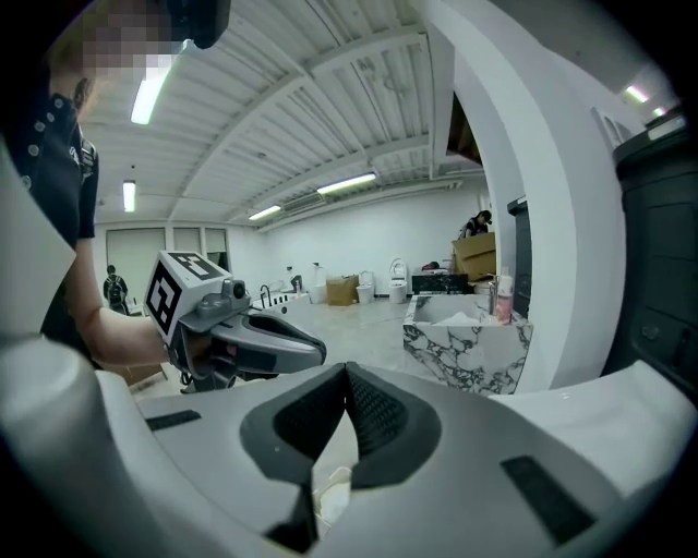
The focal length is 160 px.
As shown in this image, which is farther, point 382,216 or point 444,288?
point 382,216

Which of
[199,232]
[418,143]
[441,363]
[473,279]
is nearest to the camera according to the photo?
[441,363]

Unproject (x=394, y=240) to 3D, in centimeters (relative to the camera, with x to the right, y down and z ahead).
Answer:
(114.0, -106.8, 380.2)

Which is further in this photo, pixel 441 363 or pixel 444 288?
pixel 444 288

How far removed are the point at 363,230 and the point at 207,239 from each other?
4.636 m

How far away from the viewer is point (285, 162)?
2.401m

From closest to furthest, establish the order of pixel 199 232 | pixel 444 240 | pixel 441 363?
pixel 441 363 → pixel 444 240 → pixel 199 232

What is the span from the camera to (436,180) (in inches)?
112.53

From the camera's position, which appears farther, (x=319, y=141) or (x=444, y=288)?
(x=319, y=141)

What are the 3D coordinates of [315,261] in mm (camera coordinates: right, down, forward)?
(-911, -696, 4761)

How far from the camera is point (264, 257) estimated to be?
5479 mm

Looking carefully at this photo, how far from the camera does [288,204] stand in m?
4.059

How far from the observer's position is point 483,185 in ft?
9.033

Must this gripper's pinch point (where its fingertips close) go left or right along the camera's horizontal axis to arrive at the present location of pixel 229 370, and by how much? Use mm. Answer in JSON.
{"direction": "left", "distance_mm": 111}

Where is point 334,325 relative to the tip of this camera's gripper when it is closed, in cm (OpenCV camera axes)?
(-21.0, 65.4, 270.5)

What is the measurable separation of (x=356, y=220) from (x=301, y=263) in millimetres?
2112

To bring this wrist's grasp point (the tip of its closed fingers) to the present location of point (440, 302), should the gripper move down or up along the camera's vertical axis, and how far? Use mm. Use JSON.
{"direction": "down", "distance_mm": 46}

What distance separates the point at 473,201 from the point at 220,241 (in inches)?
274.57

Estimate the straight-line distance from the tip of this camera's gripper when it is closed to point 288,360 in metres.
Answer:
0.049

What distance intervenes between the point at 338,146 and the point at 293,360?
3.058 m

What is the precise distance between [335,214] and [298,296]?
9.132 feet

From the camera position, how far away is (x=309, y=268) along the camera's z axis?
489.4cm

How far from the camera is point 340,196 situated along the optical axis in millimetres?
4151

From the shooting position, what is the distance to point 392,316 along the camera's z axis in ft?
9.508

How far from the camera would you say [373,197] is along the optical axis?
365.0 cm

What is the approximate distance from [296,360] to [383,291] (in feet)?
13.380

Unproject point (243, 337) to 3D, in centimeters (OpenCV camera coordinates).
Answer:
(-8.8, 4.5, 12.4)
